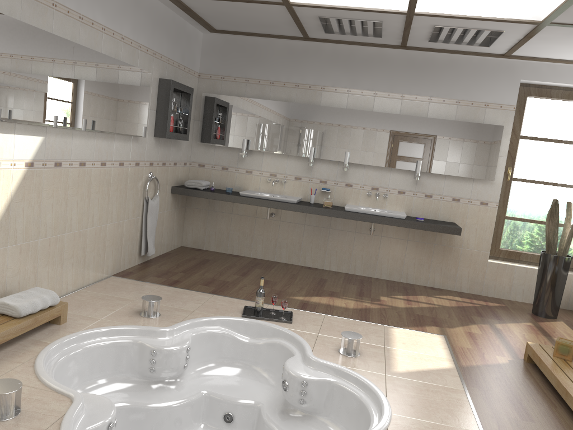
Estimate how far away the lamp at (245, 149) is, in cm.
582.4
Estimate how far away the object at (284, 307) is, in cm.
398.4
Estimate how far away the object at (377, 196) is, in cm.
564.6
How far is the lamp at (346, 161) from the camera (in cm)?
562.5
